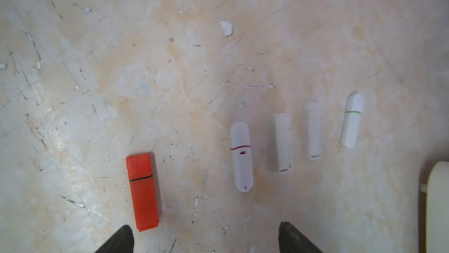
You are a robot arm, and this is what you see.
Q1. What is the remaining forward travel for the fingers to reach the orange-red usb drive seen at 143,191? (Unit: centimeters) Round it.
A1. roughly 4 cm

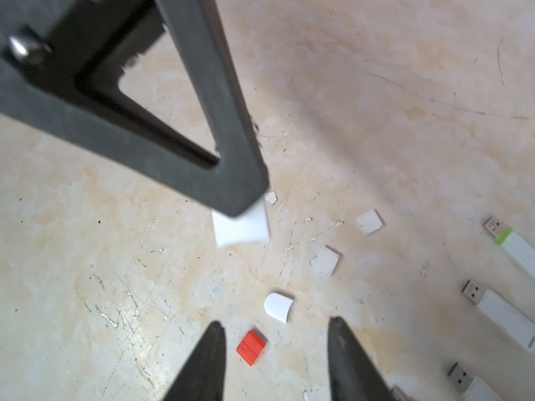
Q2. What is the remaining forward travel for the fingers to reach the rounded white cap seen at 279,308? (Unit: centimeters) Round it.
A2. roughly 10 cm

